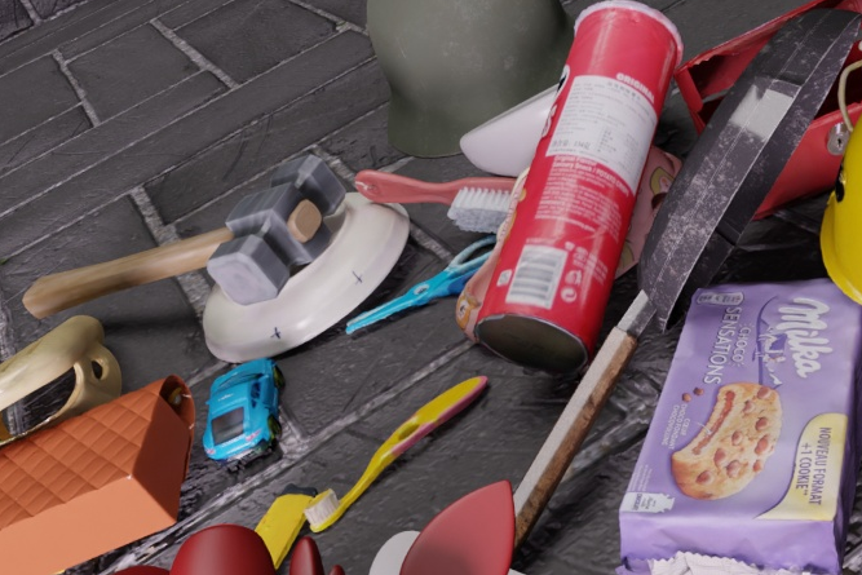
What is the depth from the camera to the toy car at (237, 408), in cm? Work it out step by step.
Edge pixels: (250, 361), (236, 471)
True size across the line of sight ≈ 7.3 cm
Apparent size = sqrt((250 - 236)^2 + (471 - 361)^2) = 111 px
Focal length ≈ 1190 px
Distance from the camera = focal length * true size / apparent size = 1190 * 7.3 / 111 = 78.3 cm
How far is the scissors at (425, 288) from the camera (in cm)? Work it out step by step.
Edge pixels: (347, 334), (496, 240)
True size across the line of sight ≈ 12.3 cm
Apparent size = sqrt((496 - 347)^2 + (334 - 240)^2) = 176 px
Distance from the camera = focal length * true size / apparent size = 1190 * 12.3 / 176 = 83.2 cm
